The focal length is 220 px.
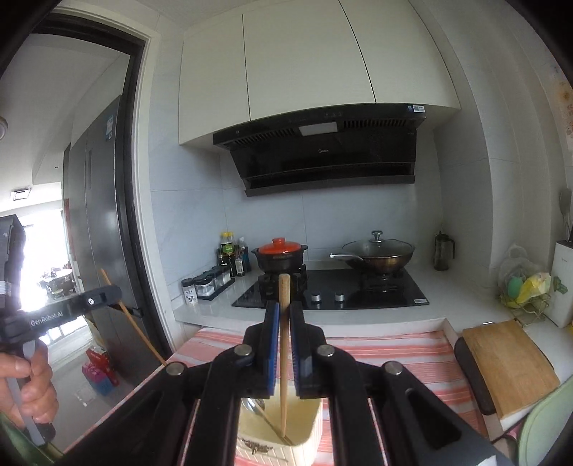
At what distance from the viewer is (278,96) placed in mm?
723

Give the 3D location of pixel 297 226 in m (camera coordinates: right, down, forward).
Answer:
(0.083, -0.119, 1.219)

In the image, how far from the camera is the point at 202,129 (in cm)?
84.0

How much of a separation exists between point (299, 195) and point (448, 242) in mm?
830

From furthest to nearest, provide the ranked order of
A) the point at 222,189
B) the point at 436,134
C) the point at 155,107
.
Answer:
the point at 222,189, the point at 436,134, the point at 155,107

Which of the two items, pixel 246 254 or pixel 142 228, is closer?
pixel 142 228

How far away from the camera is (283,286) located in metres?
0.133

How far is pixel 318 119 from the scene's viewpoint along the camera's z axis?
719 millimetres

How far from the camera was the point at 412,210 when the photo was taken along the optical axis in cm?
101.7

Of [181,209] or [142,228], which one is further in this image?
[181,209]

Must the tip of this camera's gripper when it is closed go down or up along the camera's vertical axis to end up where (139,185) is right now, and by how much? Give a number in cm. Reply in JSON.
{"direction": "up", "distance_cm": 27.0}

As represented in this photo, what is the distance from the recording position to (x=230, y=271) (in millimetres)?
1169

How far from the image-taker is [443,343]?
1.589 feet

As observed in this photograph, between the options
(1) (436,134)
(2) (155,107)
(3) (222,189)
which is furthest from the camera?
(3) (222,189)

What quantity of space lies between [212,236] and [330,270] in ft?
2.173

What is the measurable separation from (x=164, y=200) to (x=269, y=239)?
63.9cm

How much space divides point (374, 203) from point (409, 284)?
46.8 cm

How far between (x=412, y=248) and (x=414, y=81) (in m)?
0.687

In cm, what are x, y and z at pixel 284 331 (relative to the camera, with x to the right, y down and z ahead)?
(0.1, 5.0, 12.5)

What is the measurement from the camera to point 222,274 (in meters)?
1.066

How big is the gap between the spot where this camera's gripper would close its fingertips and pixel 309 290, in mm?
811

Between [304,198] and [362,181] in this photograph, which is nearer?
[362,181]

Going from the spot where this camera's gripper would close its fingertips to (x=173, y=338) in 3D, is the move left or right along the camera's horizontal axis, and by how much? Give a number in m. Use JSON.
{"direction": "left", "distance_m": 0.474}

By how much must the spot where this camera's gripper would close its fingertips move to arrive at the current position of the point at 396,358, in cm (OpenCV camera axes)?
(31.4, 27.0, 36.7)

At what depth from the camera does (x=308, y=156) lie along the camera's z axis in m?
0.959

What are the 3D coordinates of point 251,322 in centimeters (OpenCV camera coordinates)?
(-10.7, 25.7, 72.0)

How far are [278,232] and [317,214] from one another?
0.249 metres
